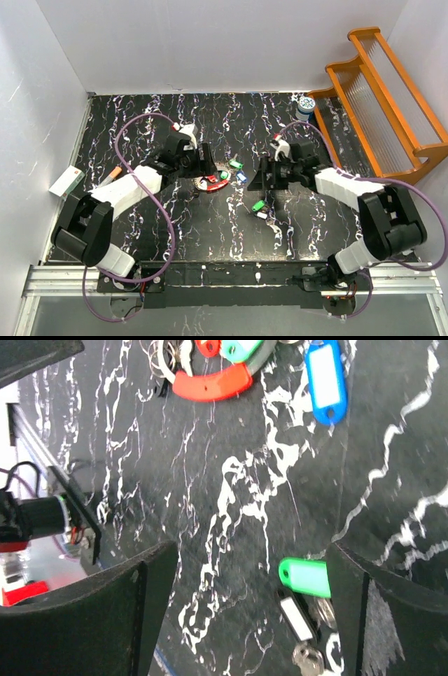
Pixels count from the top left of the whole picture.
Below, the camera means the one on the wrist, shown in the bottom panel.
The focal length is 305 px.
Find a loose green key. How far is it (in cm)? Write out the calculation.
Position in the image: (306, 577)
Edges: (303, 593), (306, 559)
Span in the image = √((306 - 303)² + (593 - 559)²) = 34 px
Physical span ≈ 2.4 cm
Distance = focal length × physical span / span in the image = 305 × 2.4 / 34 = 21.5 cm
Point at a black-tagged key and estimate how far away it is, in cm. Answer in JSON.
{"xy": [296, 617], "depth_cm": 21.4}
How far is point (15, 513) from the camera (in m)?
0.42
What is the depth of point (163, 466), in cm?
29.6
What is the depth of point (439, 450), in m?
0.14
